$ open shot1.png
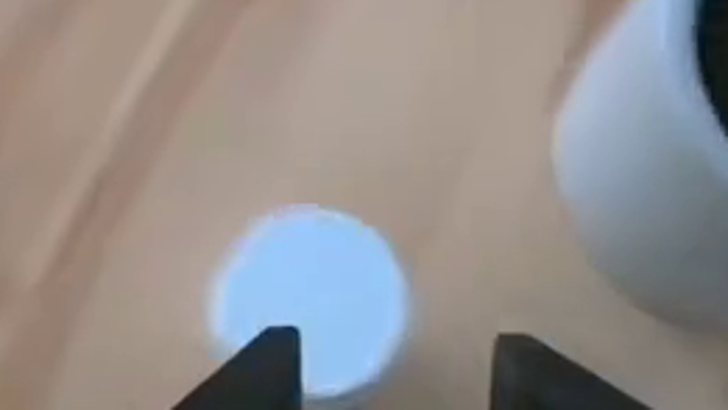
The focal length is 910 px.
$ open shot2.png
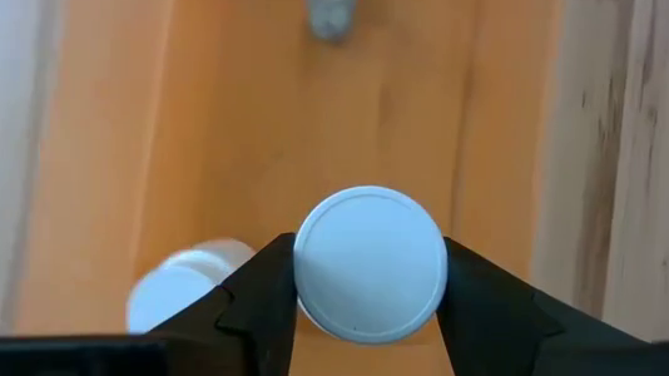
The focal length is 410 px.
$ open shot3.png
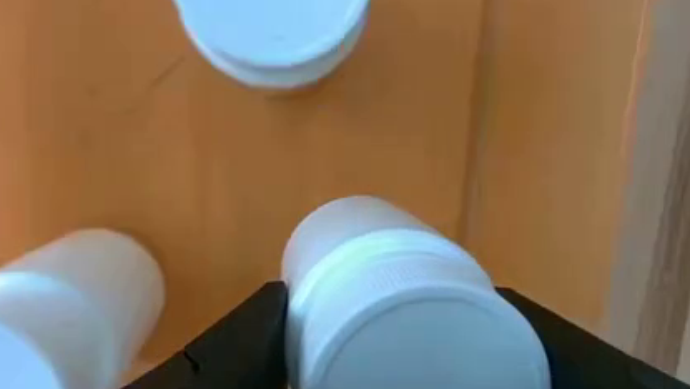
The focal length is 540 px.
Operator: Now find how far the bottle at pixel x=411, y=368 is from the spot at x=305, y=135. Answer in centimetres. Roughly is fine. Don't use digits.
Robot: eleven centimetres
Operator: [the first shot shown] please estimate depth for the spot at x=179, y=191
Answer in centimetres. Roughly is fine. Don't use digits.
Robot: twenty-four centimetres
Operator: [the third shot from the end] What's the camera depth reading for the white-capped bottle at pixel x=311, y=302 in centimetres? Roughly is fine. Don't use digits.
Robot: seventeen centimetres
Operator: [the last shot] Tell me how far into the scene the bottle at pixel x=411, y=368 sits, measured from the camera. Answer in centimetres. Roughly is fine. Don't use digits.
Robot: seven centimetres
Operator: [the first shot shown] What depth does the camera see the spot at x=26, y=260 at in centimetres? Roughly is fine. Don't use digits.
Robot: twenty-three centimetres
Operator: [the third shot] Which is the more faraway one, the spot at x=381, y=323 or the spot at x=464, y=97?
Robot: the spot at x=464, y=97
